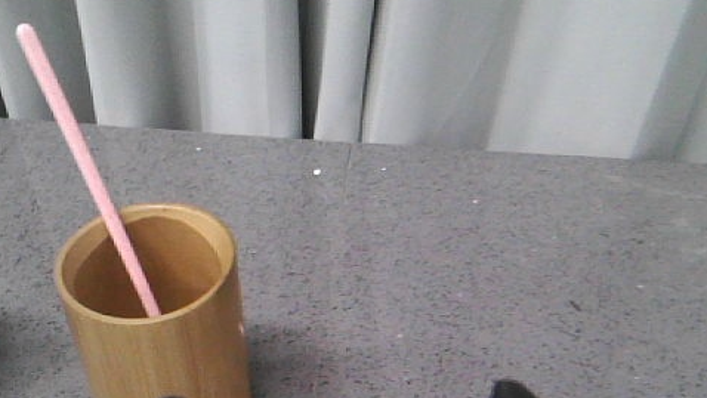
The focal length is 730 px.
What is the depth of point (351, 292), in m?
0.498
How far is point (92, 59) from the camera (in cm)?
62.5
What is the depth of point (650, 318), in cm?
48.5
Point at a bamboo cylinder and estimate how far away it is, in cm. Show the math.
Pixel: (185, 351)
Edge pixels: (81, 354), (244, 337)
Span in pixels = sqrt((244 - 81)**2 + (354 - 337)**2) = 164 px
Physical span ~ 7.3 cm
Depth = focal length * physical span / span in pixels = 730 * 7.3 / 164 = 32.5 cm
